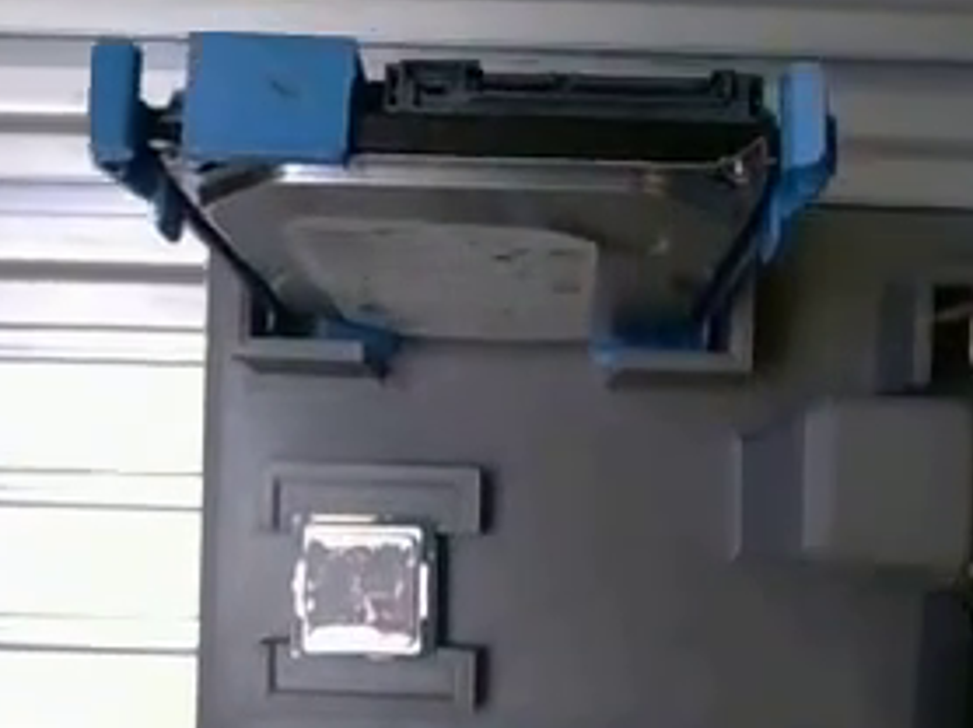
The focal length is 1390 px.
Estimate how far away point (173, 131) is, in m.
0.219
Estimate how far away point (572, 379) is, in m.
0.365
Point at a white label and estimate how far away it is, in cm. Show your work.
Location: (404, 274)
Edge pixels: (310, 274), (593, 288)
Size in the image = sqrt((593 - 310)^2 + (288 - 274)^2) = 283 px
Actual size ≈ 5.9 cm
Distance from the camera = focal length * actual size / size in the image = 1390 * 5.9 / 283 = 29.0 cm
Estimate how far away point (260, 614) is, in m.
0.365
